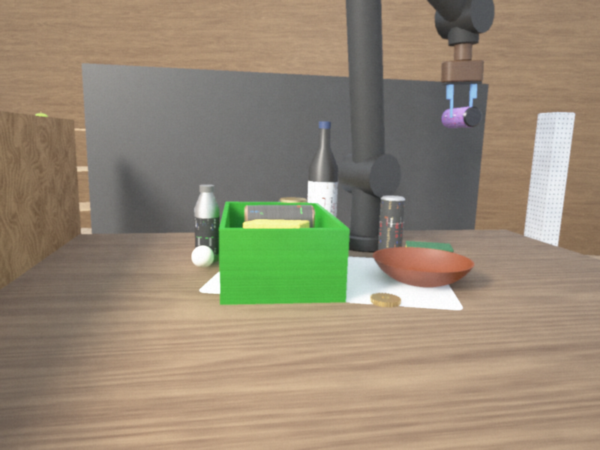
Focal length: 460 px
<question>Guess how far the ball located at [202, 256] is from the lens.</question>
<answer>The depth is 89.0 cm.</answer>
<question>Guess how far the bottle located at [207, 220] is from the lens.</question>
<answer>The depth is 93.0 cm.</answer>
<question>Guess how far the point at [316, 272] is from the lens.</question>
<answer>The depth is 72.0 cm.</answer>
